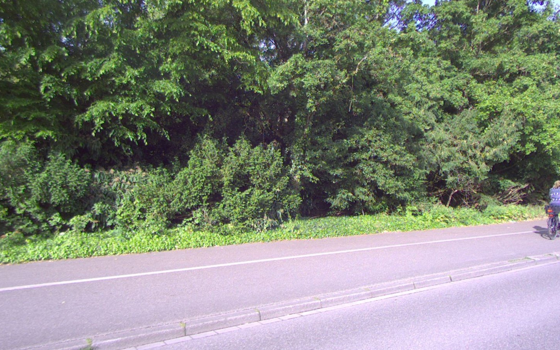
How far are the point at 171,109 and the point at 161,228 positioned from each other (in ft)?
9.79

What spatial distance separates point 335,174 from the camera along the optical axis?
43.6 ft

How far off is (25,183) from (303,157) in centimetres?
828

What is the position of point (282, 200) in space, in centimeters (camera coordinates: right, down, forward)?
(7, 74, 1160)

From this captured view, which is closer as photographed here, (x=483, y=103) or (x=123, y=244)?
(x=123, y=244)

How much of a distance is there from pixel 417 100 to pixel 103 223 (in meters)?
13.4

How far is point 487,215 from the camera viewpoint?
16.3m

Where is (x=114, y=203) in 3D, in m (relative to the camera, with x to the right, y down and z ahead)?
(-4.04, 0.68, 9.07)

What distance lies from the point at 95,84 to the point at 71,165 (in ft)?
8.93

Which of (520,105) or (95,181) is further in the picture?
(520,105)

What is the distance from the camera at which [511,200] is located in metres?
19.9

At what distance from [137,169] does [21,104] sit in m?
3.17

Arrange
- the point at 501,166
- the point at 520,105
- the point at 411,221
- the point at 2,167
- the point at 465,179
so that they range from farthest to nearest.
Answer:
the point at 501,166, the point at 465,179, the point at 520,105, the point at 411,221, the point at 2,167

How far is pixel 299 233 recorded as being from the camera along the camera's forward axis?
1066 centimetres

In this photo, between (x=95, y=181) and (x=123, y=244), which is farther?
(x=95, y=181)

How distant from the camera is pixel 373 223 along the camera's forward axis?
12.8m

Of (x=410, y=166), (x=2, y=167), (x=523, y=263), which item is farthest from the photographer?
(x=410, y=166)

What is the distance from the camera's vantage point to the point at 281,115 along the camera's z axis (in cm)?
1528

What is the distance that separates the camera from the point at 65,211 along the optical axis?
27.8ft

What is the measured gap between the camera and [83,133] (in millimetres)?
9619

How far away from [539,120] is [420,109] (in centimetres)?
508

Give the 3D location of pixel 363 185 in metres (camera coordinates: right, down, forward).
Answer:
(3.15, 0.40, 14.85)

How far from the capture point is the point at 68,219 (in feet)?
29.4
